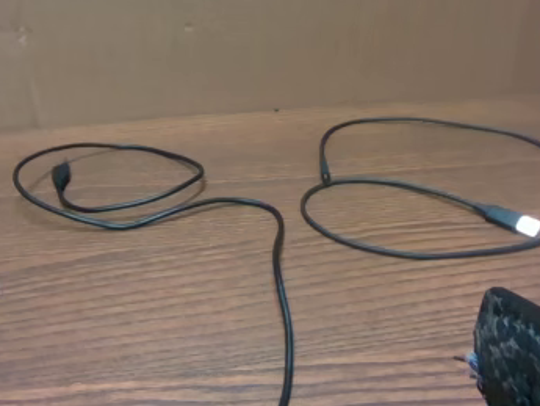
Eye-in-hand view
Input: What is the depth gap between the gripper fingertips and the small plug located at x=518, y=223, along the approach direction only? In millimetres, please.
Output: 268 millimetres
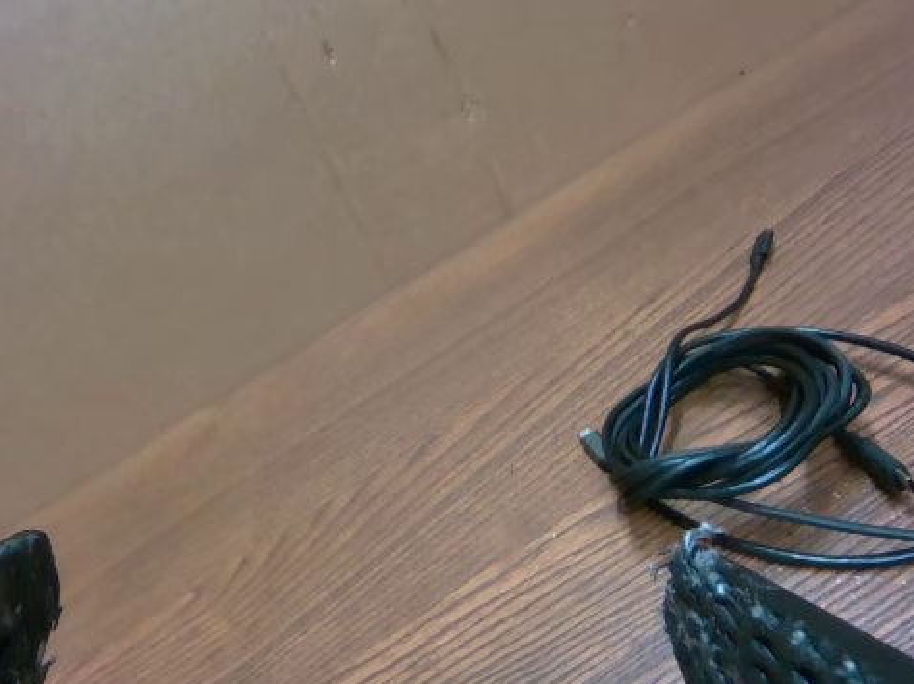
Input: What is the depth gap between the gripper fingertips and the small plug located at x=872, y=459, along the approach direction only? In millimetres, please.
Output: 133 millimetres
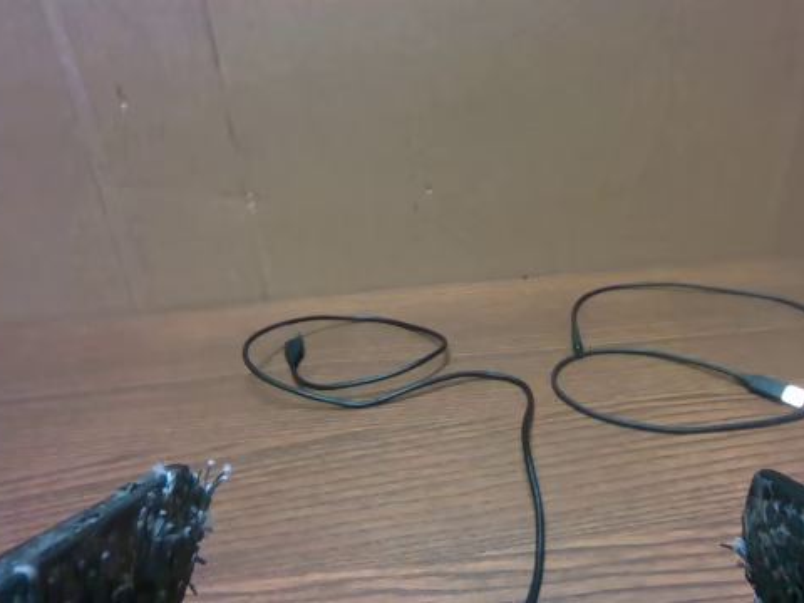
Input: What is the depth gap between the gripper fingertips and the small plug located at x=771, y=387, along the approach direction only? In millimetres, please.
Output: 275 millimetres
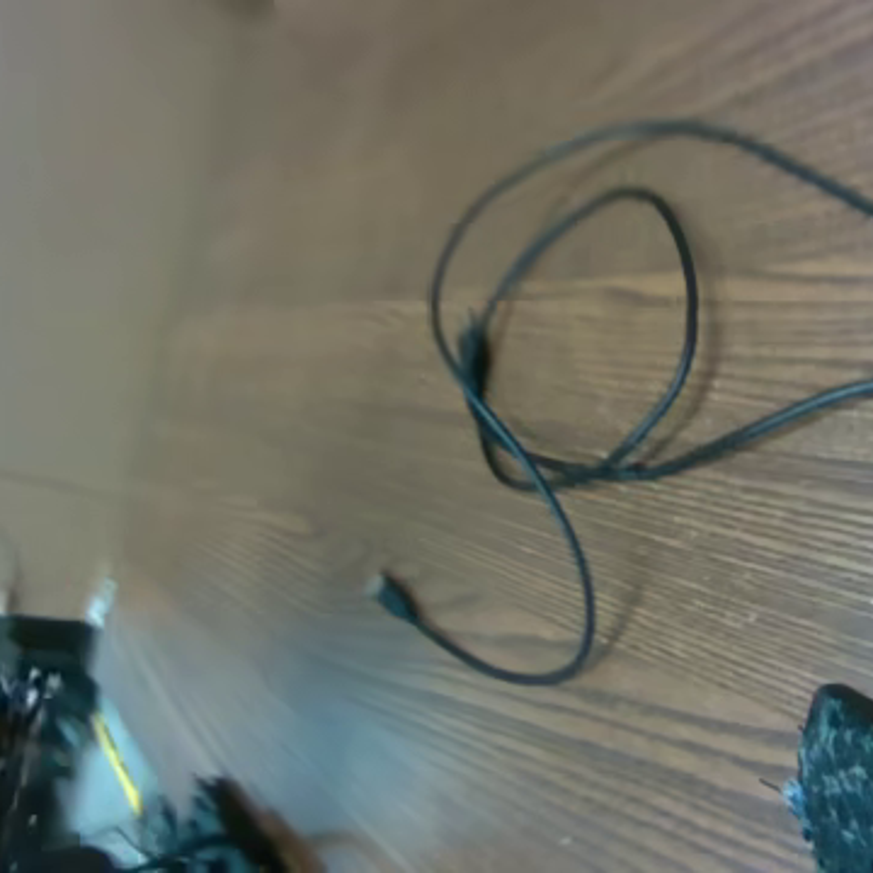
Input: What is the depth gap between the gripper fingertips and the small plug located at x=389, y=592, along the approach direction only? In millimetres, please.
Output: 299 millimetres
